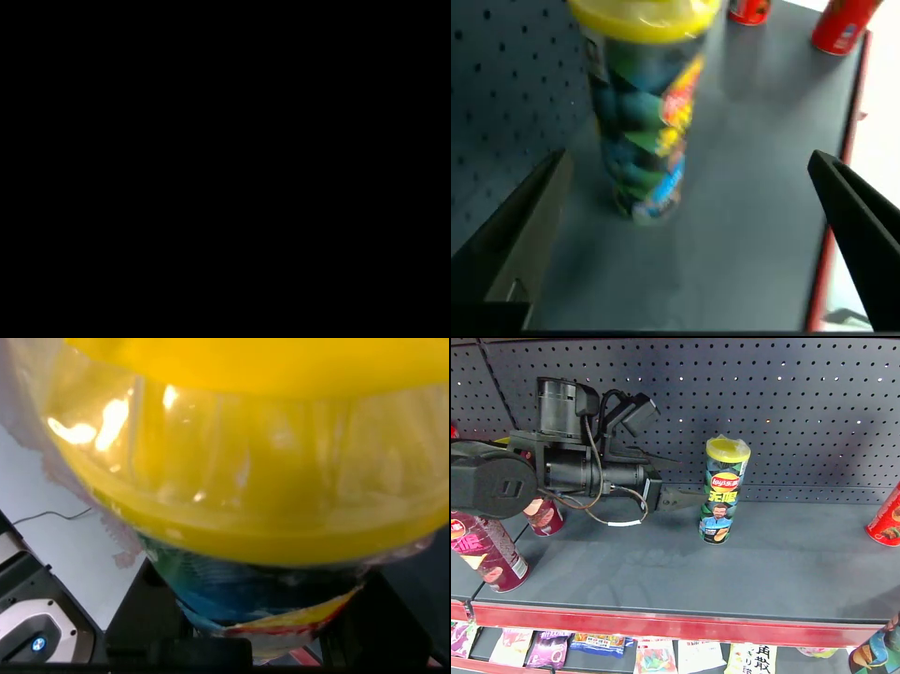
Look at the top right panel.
what depth is the spot at pixel <716, 63> at
Options: 30 cm | 97 cm | 44 cm | 65 cm
Answer:
44 cm
which is nearer, the can at <642, 112> or the spot at pixel <482, 60>
Options: the can at <642, 112> | the spot at pixel <482, 60>
Answer:
the can at <642, 112>
The spot at pixel <743, 126> nearer to the lens than the spot at pixel <480, 118>?
Options: Yes | No
Answer:
No
Between the spot at pixel <451, 162> and the spot at pixel <517, 157>, which is at greater depth?
Options: the spot at pixel <517, 157> | the spot at pixel <451, 162>
Answer:
the spot at pixel <517, 157>
